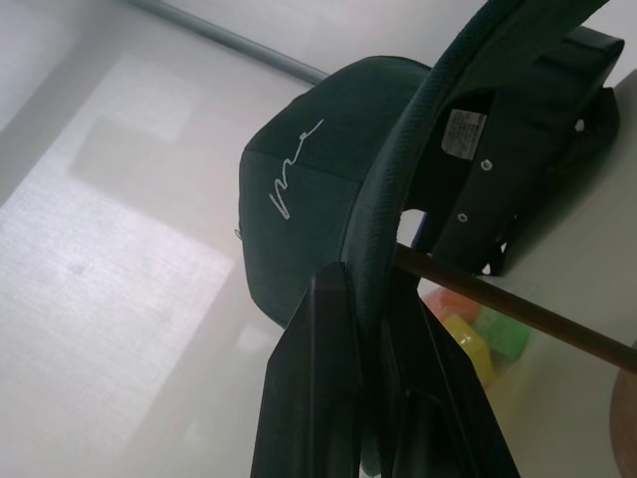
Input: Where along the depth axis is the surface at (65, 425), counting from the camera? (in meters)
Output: 0.678 meters
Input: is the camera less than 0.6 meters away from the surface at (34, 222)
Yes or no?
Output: No
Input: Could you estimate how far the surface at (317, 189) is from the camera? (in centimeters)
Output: 15.2 centimeters
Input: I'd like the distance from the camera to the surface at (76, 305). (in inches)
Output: 29.2 inches
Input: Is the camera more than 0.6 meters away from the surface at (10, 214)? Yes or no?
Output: Yes
